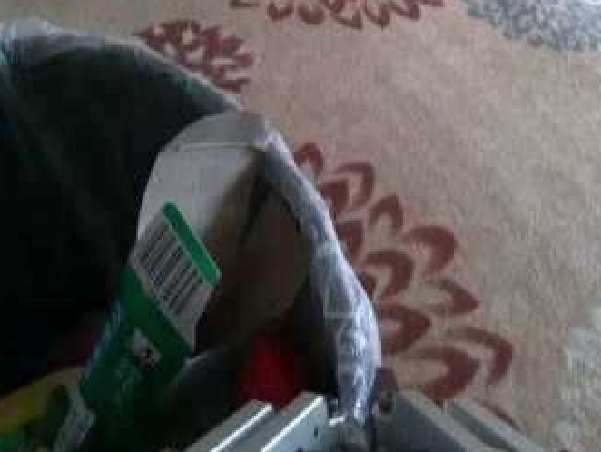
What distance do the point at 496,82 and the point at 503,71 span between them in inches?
1.21

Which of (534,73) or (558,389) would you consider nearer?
(558,389)

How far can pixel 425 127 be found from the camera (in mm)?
800

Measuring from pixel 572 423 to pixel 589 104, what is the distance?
1.451 ft

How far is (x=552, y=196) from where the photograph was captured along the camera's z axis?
0.73m

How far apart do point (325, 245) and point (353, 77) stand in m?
0.72

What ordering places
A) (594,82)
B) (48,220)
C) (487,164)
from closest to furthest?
(48,220), (487,164), (594,82)

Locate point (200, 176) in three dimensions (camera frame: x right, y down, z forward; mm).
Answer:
(-32, -12, 190)

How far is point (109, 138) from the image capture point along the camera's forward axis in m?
0.21

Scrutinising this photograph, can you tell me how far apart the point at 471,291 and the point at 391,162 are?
0.18 metres

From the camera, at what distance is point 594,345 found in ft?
1.96

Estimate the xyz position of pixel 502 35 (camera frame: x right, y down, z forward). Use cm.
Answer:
(33.1, -23.5, 95.5)

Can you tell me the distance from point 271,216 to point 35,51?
0.10 meters

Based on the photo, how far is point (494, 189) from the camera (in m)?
0.73

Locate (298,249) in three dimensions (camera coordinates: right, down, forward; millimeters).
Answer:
(0, 5, 181)

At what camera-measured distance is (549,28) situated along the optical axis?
3.208 feet

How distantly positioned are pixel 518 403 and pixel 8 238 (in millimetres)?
470

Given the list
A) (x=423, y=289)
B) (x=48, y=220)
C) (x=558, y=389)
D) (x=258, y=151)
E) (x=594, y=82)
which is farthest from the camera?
(x=594, y=82)

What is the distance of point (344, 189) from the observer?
0.72 meters

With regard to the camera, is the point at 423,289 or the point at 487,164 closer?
the point at 423,289

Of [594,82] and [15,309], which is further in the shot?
[594,82]

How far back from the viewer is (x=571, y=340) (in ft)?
1.97

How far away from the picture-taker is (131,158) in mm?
214
